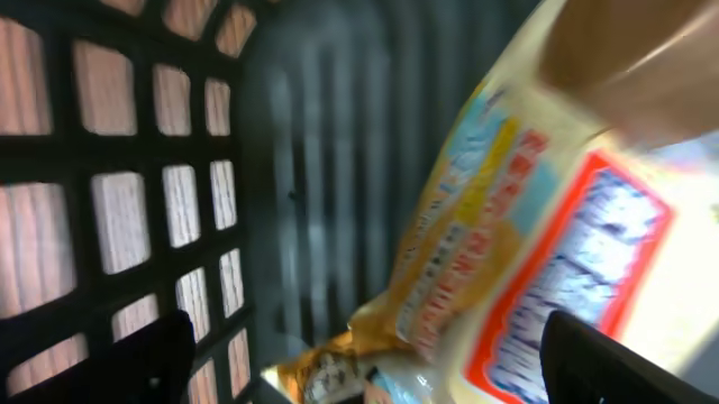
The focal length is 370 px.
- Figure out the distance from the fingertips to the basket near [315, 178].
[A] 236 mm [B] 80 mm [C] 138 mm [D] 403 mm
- B
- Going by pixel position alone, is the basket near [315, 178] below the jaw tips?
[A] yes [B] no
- B
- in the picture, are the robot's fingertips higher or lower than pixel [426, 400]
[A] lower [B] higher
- B
